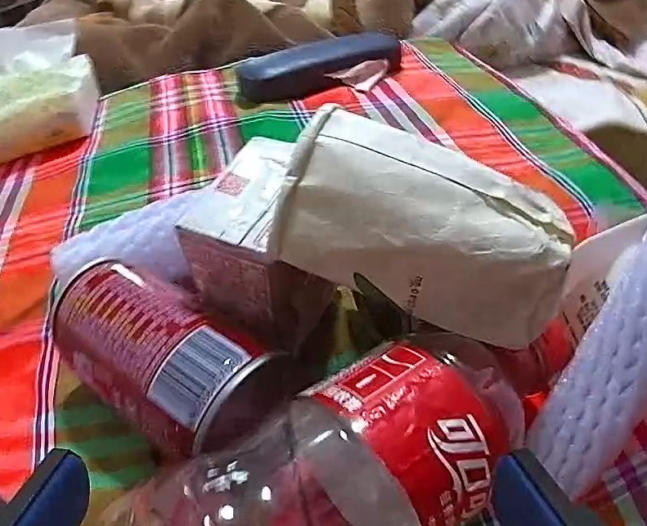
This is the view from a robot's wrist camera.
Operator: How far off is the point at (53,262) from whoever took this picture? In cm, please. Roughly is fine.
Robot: 20
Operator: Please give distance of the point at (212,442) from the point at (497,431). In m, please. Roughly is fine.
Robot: 0.08
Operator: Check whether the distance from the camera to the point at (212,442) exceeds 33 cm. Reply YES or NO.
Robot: NO
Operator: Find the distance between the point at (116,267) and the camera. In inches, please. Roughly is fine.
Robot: 7
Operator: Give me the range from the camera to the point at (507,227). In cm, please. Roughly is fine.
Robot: 13
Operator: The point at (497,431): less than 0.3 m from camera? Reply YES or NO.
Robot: YES
